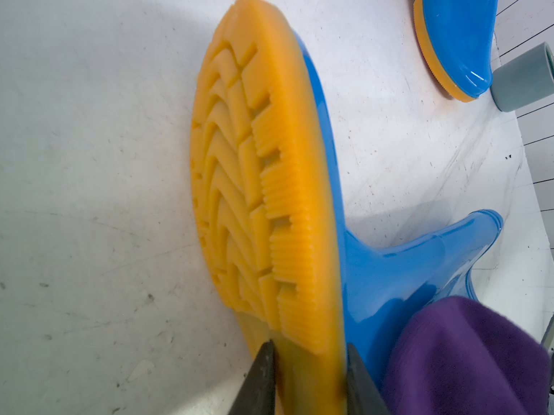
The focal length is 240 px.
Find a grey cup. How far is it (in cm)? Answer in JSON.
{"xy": [525, 80], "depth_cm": 38.0}
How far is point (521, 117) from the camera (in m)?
0.537
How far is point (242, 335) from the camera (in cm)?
12.5
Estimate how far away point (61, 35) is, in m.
0.101
